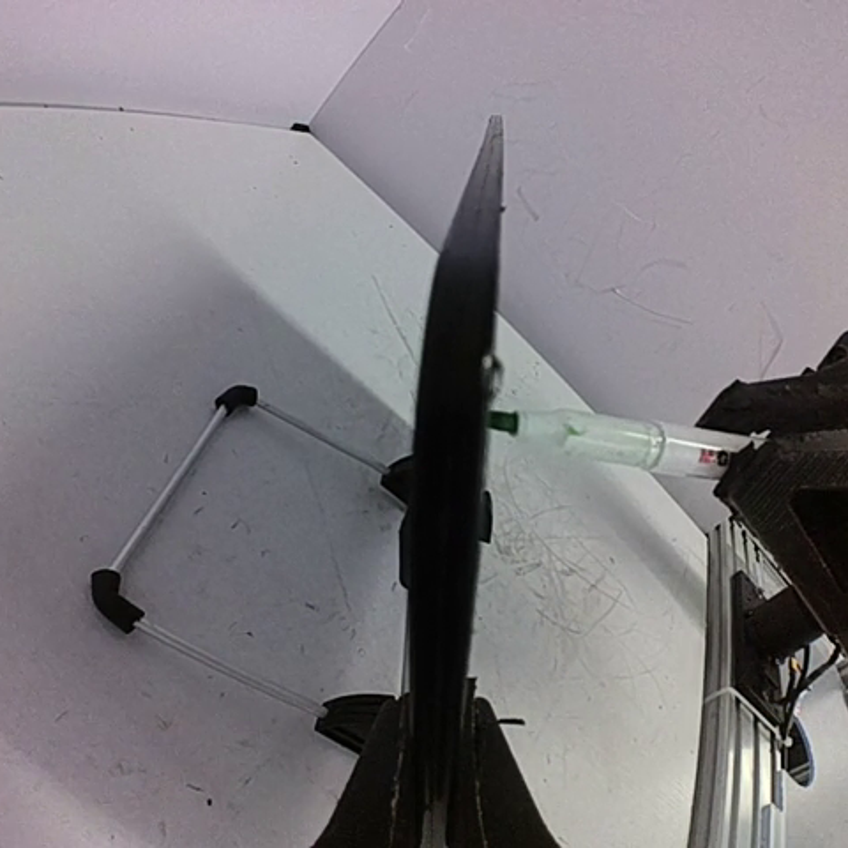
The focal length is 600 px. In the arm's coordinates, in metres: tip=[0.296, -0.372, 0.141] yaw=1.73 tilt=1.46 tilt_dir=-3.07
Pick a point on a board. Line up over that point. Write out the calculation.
Board: pixel (271, 548)
Going straight down, the gripper lands at: (190, 838)
Error right in the picture ~ 0.001 m
Error up in the picture ~ 0.138 m
Picture right, in the arm's axes = (cos(yaw), sin(yaw)) = (cos(1.73), sin(1.73)) = (-0.159, 0.987)
Picture up, in the arm's axes = (-sin(yaw), cos(yaw)) = (-0.987, -0.159)
Move = error right * picture right + error up * picture up = 0.001 * (-0.159, 0.987) + 0.138 * (-0.987, -0.159) = (-0.136, -0.021) m
Target = tip + move = (0.296, -0.372) + (-0.136, -0.021) = (0.160, -0.393) m
Distance to move = sqrt((-0.136)**2 + (-0.021)**2) = 0.138 m
Lined up already (within 0.02 m)? 0.138 >= 0.02, so no
